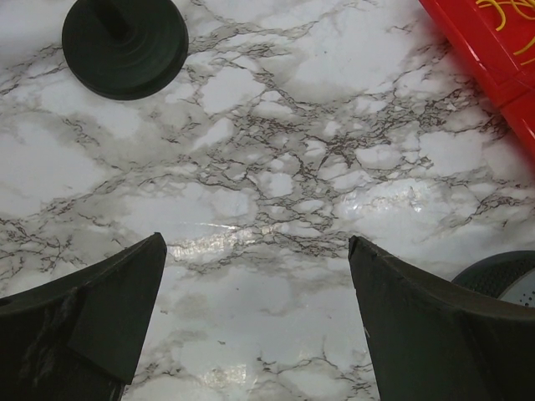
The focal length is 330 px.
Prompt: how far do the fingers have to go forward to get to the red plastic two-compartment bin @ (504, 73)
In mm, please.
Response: 169 millimeters

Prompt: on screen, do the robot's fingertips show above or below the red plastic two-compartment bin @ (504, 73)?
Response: below

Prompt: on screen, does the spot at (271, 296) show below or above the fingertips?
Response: below

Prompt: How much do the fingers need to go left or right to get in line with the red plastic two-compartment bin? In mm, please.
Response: right by 197 millimeters

